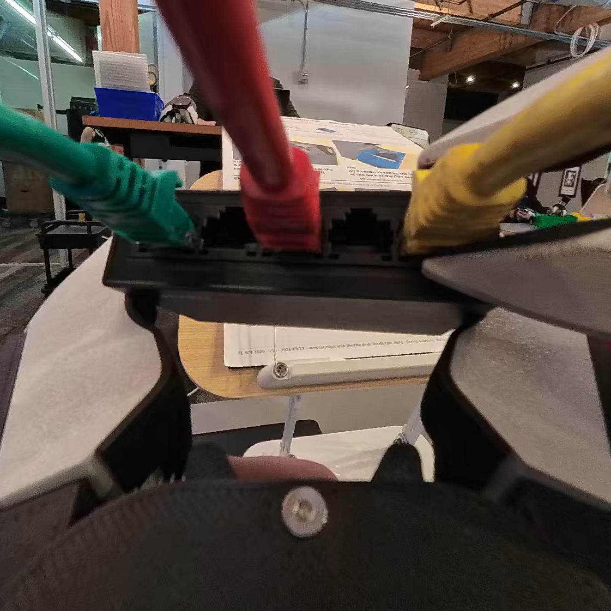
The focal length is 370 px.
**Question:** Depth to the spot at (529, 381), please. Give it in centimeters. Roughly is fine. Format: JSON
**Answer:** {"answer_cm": 7}

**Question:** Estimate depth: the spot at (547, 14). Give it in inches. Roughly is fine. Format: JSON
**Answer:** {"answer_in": 168}

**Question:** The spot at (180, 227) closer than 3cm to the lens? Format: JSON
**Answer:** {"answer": false}

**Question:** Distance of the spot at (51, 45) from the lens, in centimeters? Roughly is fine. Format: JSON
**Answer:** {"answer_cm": 364}

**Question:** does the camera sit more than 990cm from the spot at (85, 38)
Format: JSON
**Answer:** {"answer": false}

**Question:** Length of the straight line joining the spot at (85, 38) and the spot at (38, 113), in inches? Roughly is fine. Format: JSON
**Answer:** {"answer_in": 45}

